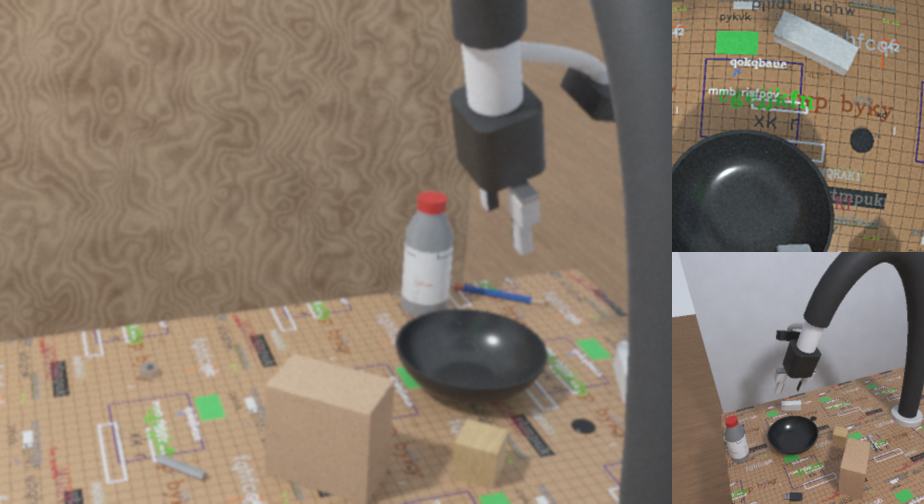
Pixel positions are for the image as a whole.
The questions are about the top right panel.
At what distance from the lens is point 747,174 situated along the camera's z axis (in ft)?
0.894

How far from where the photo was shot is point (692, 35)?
0.279 metres

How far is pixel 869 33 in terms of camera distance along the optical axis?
0.283 meters

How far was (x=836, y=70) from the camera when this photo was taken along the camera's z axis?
0.275 meters

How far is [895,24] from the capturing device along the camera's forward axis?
0.284 m

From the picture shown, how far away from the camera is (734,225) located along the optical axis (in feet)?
0.890

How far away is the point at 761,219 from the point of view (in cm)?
27.2
